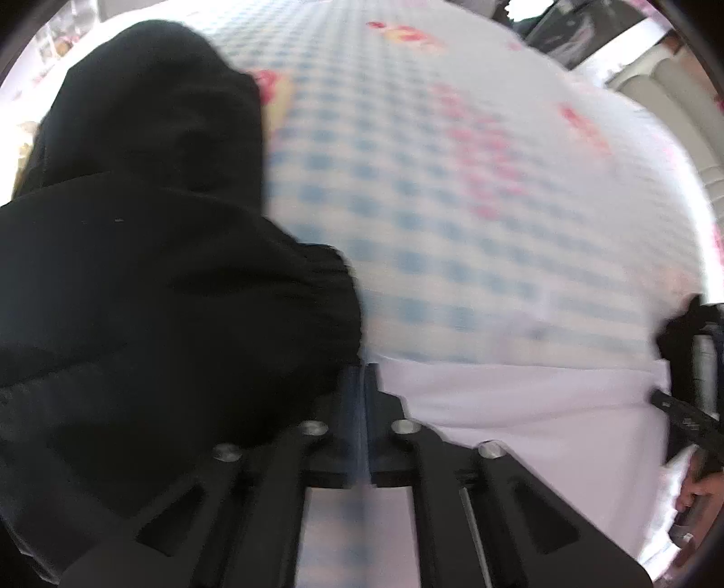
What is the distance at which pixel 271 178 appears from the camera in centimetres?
15.6

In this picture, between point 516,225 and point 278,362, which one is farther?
point 516,225

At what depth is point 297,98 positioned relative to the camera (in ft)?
0.610

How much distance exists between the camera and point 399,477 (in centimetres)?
6.6

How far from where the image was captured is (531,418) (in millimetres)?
129

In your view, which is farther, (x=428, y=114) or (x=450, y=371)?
(x=428, y=114)

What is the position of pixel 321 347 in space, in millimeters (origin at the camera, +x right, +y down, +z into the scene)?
(-14, 19, 114)

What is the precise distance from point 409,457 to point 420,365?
0.070 metres

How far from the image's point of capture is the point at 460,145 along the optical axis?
20.0 centimetres

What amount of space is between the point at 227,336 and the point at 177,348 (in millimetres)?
19

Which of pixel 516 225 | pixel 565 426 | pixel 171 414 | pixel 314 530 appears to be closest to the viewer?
pixel 171 414

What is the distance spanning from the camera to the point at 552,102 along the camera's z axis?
313 millimetres

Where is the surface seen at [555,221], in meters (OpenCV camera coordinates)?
(0.182, -0.071, 0.196)

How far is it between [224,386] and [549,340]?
191mm

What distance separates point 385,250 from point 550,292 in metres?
0.130

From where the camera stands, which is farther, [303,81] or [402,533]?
[303,81]

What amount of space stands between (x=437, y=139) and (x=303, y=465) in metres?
0.237

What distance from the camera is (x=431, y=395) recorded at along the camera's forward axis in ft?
0.433

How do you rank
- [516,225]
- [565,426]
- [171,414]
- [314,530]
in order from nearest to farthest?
1. [171,414]
2. [314,530]
3. [565,426]
4. [516,225]

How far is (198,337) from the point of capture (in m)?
0.083

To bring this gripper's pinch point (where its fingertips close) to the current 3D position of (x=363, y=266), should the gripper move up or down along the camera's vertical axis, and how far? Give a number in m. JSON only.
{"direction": "up", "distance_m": 0.053}

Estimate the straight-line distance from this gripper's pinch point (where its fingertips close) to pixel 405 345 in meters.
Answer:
0.030

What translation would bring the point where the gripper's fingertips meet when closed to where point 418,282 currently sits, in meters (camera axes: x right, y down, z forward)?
(0.036, -0.045, 0.020)

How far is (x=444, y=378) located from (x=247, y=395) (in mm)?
96

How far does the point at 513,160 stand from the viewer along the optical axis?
21.1cm

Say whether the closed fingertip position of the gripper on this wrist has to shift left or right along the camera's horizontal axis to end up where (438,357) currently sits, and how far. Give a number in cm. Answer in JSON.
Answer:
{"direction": "right", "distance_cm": 4.4}

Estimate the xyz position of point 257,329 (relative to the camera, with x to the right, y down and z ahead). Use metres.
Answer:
(-0.035, 0.010, 0.097)
